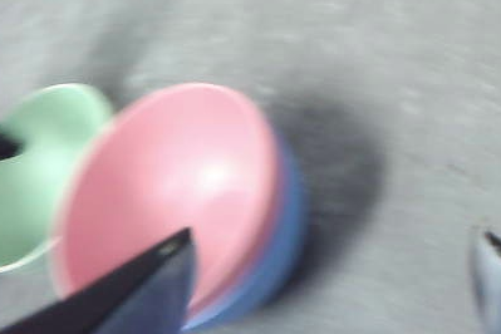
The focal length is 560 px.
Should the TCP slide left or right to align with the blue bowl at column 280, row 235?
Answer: Left.
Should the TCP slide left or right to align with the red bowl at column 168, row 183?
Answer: Left.
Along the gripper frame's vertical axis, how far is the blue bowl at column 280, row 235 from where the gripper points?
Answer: 0.089 metres down.
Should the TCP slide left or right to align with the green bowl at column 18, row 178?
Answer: Left.
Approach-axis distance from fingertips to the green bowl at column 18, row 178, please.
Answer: 0.301 metres.
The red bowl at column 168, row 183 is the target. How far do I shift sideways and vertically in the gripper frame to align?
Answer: 0.115 metres to the left, 0.105 metres down.
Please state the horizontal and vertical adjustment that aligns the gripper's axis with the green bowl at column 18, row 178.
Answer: 0.255 metres to the left, 0.129 metres down.
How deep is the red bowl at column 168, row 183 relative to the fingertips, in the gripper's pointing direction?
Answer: 0.242 metres.
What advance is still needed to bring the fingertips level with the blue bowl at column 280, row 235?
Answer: 0.148 metres.
